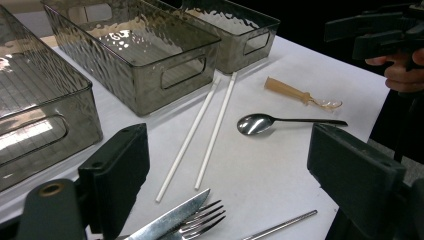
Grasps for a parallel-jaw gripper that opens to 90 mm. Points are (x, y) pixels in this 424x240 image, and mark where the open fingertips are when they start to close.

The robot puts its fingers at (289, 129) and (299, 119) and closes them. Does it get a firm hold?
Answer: No

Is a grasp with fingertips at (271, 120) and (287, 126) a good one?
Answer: No

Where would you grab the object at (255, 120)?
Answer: [[281, 117], [287, 129]]

